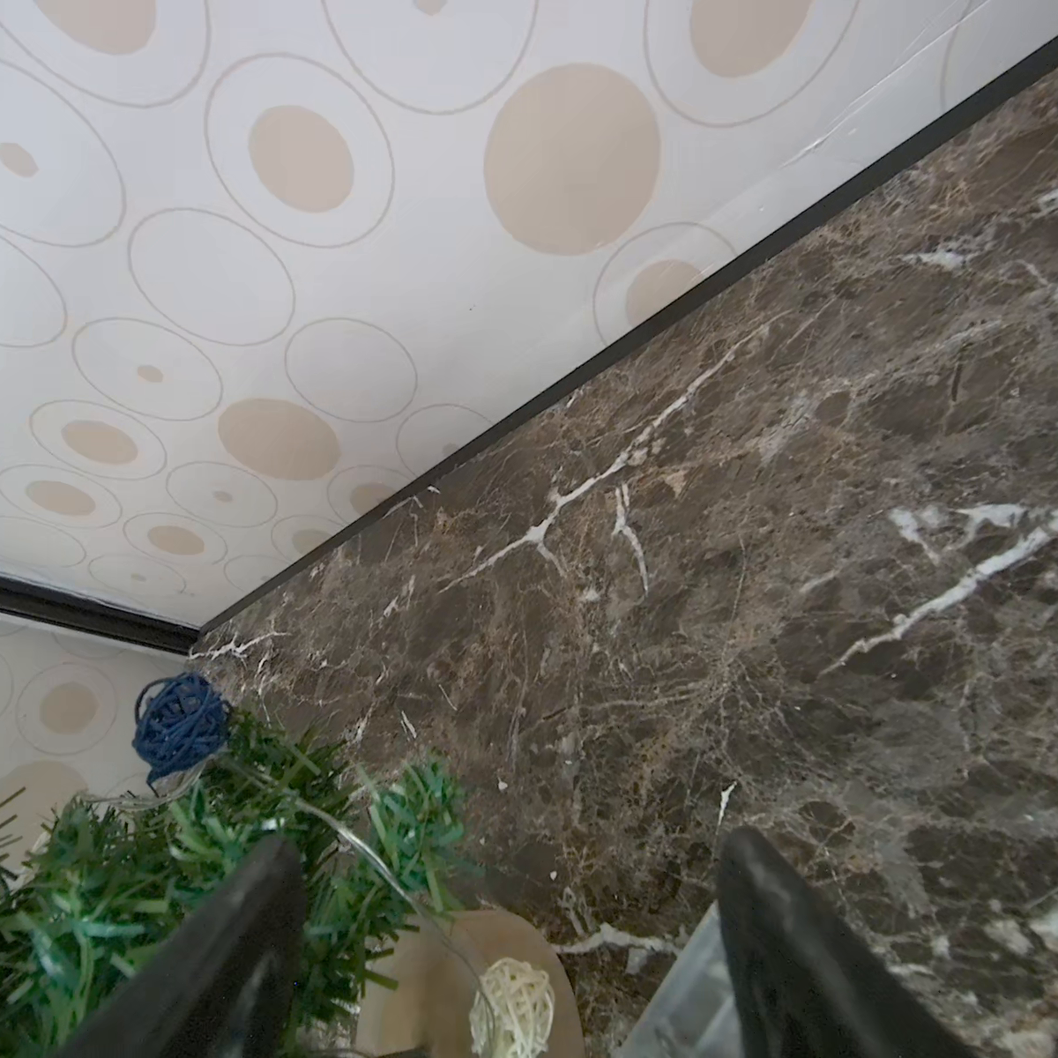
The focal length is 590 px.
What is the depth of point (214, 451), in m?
0.550
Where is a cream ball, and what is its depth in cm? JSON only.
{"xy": [513, 1008], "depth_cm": 19.4}
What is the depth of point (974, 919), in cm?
19.6
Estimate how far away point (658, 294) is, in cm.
41.9
